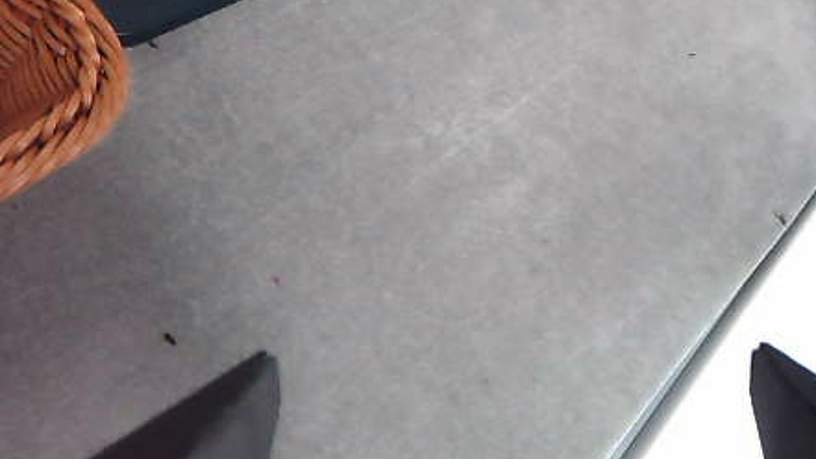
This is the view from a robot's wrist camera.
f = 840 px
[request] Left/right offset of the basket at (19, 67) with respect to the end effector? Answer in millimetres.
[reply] left: 167 millimeters
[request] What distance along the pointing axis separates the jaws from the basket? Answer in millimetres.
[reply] about 170 millimeters
